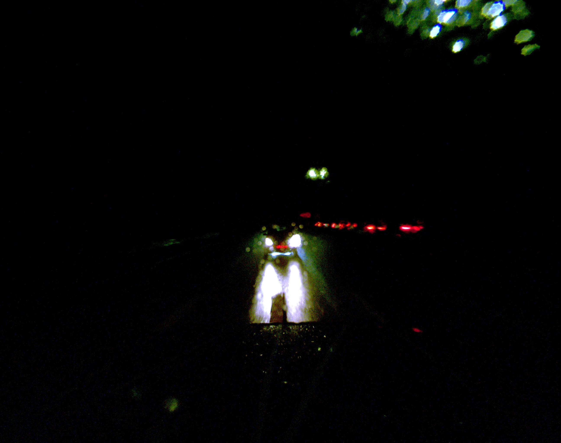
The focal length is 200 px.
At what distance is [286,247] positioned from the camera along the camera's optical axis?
8.85m

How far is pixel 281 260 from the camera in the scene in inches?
360

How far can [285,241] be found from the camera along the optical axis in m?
9.33

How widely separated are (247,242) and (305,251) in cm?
705

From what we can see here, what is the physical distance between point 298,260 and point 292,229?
3.03 m

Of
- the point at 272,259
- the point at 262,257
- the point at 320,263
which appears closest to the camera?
the point at 320,263

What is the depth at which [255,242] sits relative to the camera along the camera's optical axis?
54.9ft

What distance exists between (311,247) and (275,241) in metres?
4.10

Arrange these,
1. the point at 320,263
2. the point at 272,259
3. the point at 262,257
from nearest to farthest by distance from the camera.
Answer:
the point at 320,263
the point at 272,259
the point at 262,257

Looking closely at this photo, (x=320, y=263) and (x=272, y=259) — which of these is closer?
(x=320, y=263)

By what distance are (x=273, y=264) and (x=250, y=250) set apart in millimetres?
3745

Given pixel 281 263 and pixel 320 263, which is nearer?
pixel 320 263

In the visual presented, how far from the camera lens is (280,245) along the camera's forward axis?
929cm

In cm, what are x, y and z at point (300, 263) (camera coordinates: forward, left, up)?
(795, -77, -160)

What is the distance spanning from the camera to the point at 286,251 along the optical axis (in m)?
8.98

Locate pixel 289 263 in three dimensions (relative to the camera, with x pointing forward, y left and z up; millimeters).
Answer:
(7942, -296, -1600)

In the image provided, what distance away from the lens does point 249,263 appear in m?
8.27

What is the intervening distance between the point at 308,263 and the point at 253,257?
3033 mm

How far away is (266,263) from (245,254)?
2.98m

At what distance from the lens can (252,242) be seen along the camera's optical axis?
17.2 m

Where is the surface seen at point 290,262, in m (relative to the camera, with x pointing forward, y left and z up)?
(8.66, -0.41, -1.71)

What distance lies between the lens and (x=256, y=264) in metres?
8.00

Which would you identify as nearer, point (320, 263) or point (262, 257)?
point (320, 263)
